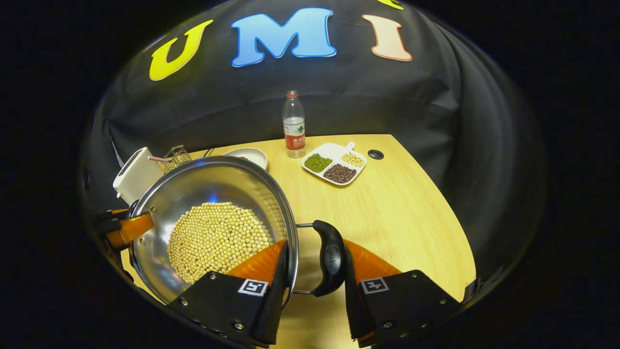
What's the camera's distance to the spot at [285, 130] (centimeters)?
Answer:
42.1 cm
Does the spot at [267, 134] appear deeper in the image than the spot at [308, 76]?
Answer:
yes
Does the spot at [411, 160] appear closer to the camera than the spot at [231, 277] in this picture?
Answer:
no
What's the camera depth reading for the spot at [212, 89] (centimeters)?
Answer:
38.3 cm
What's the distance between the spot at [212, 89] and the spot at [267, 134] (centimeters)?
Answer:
30.5 cm
